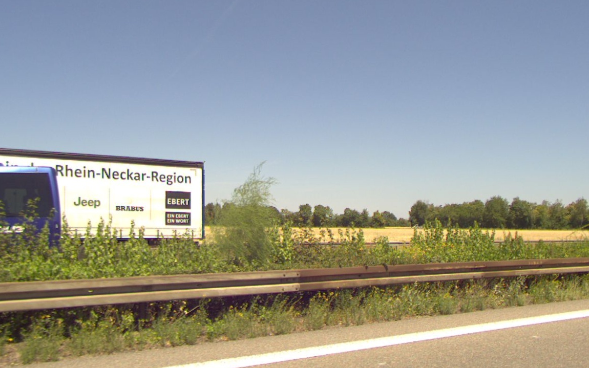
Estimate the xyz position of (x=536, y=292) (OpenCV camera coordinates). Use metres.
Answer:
(4.37, 1.90, 9.34)

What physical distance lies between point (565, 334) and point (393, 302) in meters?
2.33

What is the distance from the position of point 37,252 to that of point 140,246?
1319 millimetres

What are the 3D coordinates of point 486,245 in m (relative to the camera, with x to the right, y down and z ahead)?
(3.89, 1.22, 10.47)

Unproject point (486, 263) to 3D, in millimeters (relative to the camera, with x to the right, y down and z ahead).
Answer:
(3539, 1423, 9507)

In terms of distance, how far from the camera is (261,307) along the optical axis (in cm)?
678

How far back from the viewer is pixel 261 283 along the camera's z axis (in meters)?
6.74

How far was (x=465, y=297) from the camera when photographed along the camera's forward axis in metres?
8.24

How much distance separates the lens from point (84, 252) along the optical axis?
674cm

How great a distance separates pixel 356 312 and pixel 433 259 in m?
2.21

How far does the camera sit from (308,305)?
7.39 m

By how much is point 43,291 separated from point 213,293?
2011mm

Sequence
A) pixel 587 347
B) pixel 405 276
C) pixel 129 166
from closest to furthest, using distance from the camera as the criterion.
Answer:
pixel 587 347, pixel 405 276, pixel 129 166

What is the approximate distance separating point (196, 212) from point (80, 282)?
1455 centimetres

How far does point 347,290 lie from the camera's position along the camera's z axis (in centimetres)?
774

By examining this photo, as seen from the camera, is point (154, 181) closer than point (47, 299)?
No

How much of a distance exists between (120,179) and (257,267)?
8.39 metres

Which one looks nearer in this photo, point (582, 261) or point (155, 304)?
point (155, 304)

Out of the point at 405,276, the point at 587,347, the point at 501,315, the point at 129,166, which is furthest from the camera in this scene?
the point at 129,166

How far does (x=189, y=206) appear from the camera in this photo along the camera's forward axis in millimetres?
19735

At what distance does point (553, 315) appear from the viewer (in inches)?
302

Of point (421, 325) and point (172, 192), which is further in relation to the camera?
point (172, 192)

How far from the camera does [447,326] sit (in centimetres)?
667
